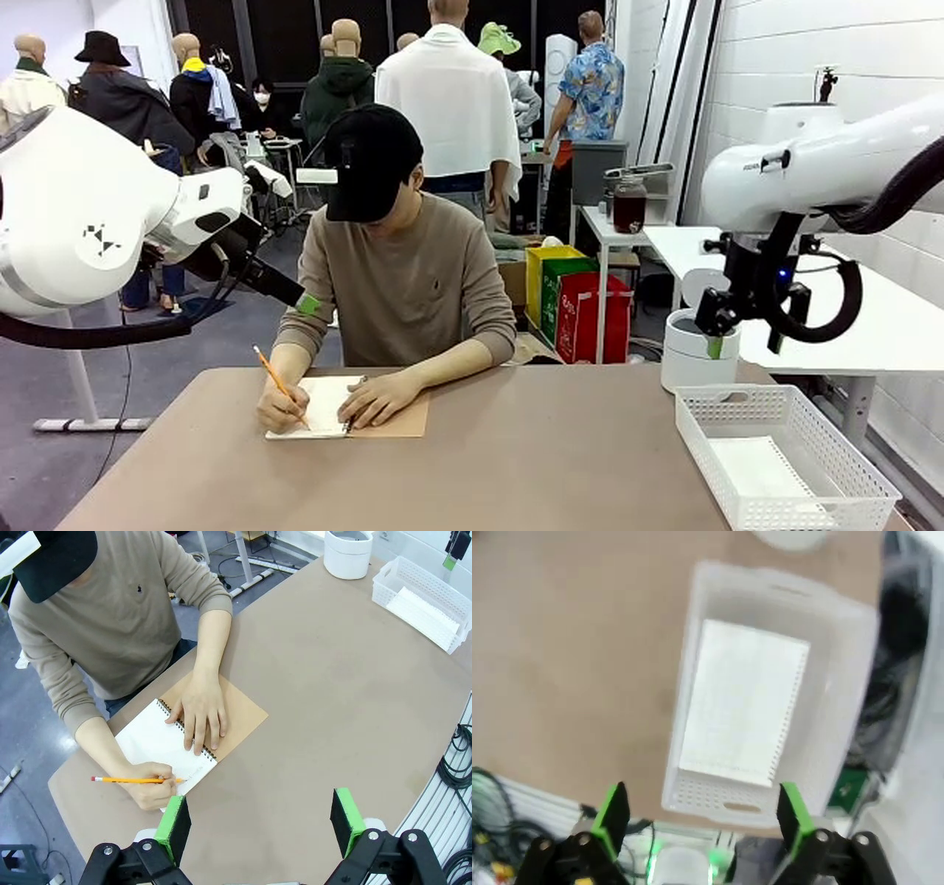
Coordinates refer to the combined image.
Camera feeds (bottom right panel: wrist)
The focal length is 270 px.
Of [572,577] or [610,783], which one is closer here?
[572,577]

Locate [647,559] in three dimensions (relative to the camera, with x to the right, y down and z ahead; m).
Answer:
(-0.079, -0.202, 0.303)

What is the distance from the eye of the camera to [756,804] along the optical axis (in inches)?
14.14

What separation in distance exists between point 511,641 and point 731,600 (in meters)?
0.34

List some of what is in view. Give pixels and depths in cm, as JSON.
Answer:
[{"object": "basket", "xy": [694, 641], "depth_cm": 27.1}]

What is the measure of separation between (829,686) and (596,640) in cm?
32.7

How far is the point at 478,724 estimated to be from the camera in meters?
0.37

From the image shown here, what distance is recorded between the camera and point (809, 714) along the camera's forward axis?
0.36m

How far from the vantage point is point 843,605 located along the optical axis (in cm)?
26.7

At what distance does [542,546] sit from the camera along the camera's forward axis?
28.8cm

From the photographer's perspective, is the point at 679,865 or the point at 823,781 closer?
the point at 823,781

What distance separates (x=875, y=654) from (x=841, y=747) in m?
1.13

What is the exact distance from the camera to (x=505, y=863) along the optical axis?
2.033 feet

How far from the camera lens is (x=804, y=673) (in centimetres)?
34.7

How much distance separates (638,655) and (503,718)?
0.27 m

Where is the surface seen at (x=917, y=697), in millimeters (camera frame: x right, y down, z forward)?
(1199, -93, 1200)

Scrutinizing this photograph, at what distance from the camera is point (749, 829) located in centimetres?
42.8
